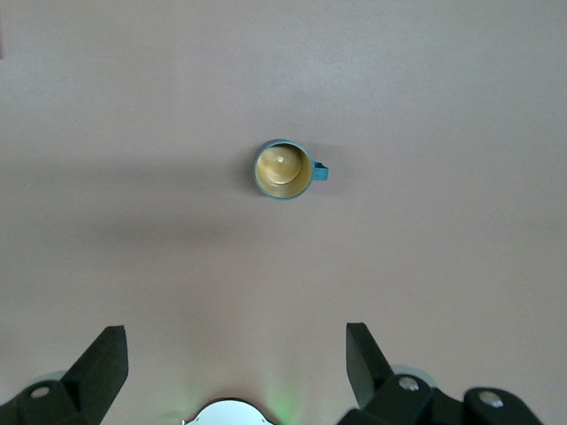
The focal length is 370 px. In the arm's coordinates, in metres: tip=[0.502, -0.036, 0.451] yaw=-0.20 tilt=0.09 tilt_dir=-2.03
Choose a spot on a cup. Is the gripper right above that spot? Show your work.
Cup: pixel (285, 169)
Where the gripper would land: (258, 178)
Error right in the image ≈ 0.043 m
Error up in the image ≈ 0.009 m
Image right, in the arm's axes = (cos(yaw), sin(yaw)) = (cos(-0.20), sin(-0.20)) = (0.980, -0.199)
Image up, in the arm's axes = (-sin(yaw), cos(yaw)) = (0.199, 0.980)
Move = error right × image right + error up × image up = 0.043 × (0.980, -0.199) + 0.009 × (0.199, 0.980) = (0.044, 0.000) m
Target = tip + move = (0.502, -0.036) + (0.044, 0.000) = (0.546, -0.036) m
Distance to move = √(0.044² + 0.000²) = 0.044 m
Lined up (within 0.02 m)? 0.044 ≥ 0.02, so no
